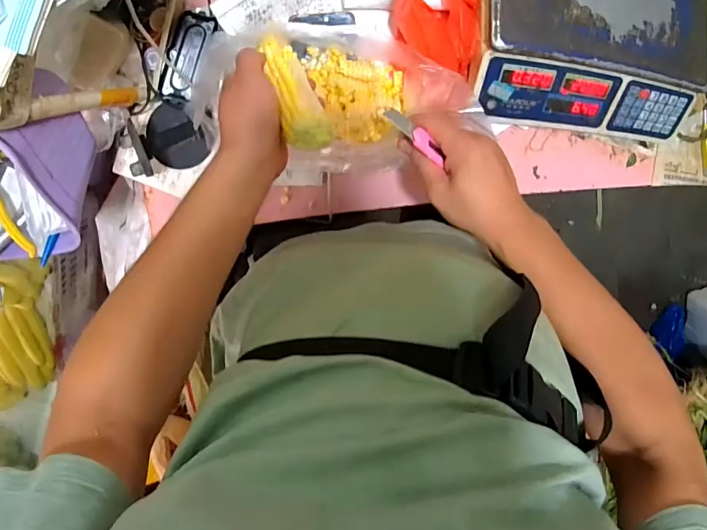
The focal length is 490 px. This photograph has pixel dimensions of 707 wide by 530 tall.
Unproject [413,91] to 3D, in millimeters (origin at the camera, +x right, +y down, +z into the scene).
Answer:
(66, -192, 510)

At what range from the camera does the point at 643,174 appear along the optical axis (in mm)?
637

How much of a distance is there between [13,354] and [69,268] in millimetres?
278

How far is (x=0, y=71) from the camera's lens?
22.2 centimetres

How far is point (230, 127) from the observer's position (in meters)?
0.40

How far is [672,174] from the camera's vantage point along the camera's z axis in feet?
2.11

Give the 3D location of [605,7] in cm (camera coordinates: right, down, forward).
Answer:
(29.2, -30.0, 45.0)

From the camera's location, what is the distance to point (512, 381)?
0.27 m

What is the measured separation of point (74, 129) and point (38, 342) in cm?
69.5

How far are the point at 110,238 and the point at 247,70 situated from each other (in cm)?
66.6

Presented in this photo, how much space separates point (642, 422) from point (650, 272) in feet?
5.03

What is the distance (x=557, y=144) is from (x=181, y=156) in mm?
501

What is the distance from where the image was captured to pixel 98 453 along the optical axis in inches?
11.44

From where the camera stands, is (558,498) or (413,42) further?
(413,42)

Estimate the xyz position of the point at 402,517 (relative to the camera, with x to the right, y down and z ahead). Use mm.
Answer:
(23, 116, 201)

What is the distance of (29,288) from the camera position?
2.594 feet

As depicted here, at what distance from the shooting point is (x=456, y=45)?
504mm

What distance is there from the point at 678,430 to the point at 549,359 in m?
0.14

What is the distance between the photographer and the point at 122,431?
307mm
